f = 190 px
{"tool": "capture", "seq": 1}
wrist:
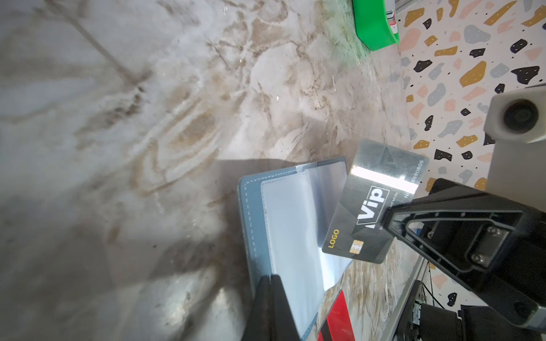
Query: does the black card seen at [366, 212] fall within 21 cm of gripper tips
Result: Yes
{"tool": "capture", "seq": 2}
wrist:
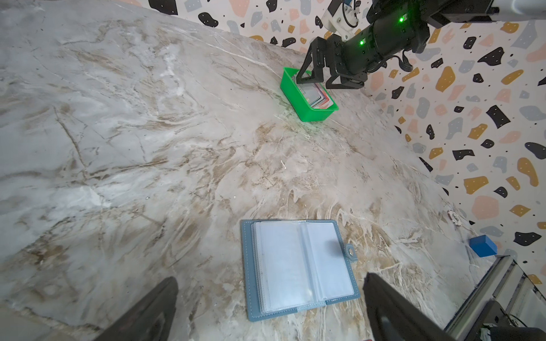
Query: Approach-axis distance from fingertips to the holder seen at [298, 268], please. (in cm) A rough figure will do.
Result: 10 cm
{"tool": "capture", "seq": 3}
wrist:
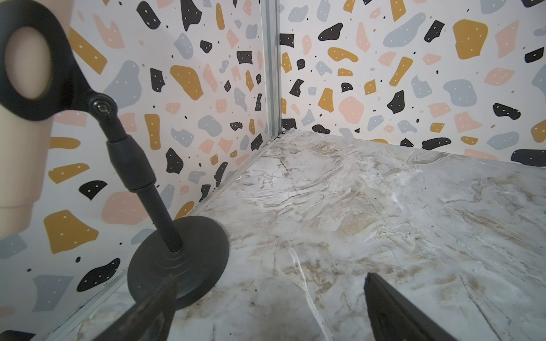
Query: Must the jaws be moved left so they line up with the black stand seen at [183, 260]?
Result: Yes
